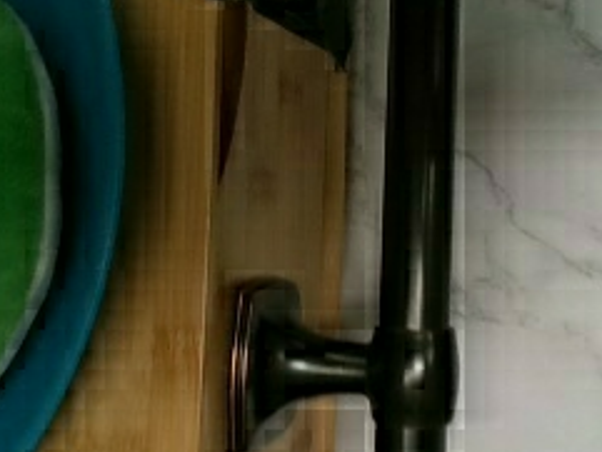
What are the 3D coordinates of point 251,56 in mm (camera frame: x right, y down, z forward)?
(-15, -51, 234)

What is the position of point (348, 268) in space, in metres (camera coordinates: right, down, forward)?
(0.020, 0.018, 0.328)

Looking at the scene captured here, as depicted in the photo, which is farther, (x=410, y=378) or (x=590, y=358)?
(x=590, y=358)

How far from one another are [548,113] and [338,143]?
0.279 ft

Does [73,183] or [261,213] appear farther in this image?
[261,213]

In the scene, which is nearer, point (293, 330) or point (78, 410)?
point (78, 410)

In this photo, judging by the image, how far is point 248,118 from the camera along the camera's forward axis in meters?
0.232

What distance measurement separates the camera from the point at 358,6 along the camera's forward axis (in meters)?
0.328

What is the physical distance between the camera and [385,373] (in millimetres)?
225

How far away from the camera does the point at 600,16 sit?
0.294m

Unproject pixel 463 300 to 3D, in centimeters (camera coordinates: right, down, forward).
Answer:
(6.6, 3.1, 31.0)

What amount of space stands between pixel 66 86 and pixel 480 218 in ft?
0.572

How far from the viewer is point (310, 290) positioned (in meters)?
0.287

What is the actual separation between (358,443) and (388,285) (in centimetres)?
12.0

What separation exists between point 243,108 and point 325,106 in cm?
7.5

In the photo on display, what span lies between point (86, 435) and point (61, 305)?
4.1 cm

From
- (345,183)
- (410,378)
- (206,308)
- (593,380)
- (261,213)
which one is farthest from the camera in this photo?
(345,183)

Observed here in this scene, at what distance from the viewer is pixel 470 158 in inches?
12.22

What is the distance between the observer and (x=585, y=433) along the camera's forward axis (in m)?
0.293

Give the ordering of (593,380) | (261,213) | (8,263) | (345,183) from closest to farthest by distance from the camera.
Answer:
(8,263), (261,213), (593,380), (345,183)

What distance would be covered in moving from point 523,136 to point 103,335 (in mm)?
181

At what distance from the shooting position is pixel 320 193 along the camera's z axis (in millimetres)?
299

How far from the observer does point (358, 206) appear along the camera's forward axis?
1.072 ft
